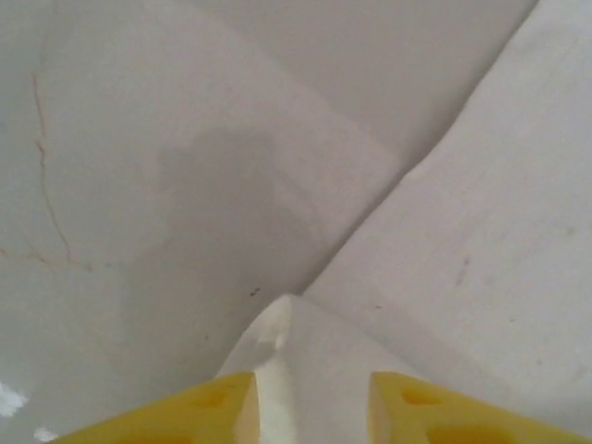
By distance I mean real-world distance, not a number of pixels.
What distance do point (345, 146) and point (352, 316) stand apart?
1.84 inches

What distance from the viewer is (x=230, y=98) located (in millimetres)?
135

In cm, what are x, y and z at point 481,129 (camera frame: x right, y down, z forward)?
(5.2, -2.6, 14.5)

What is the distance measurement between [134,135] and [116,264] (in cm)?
3.3

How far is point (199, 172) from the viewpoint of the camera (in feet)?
0.45

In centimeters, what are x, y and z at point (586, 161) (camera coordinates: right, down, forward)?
(8.5, -1.8, 15.1)

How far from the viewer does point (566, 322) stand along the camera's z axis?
154 millimetres

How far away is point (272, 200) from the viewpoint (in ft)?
0.46

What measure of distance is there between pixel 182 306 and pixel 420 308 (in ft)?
0.21

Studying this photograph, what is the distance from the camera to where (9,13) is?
0.415 ft

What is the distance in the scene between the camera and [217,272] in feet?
0.46

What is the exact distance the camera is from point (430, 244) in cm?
14.6

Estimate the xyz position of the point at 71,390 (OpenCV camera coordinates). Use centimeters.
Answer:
(-5.8, 4.4, 13.7)

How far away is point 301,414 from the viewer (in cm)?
13.7

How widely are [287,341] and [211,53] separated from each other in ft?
0.25

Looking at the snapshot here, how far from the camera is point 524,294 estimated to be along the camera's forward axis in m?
0.15

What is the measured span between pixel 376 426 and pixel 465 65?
0.331 feet

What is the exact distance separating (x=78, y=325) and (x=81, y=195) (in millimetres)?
33
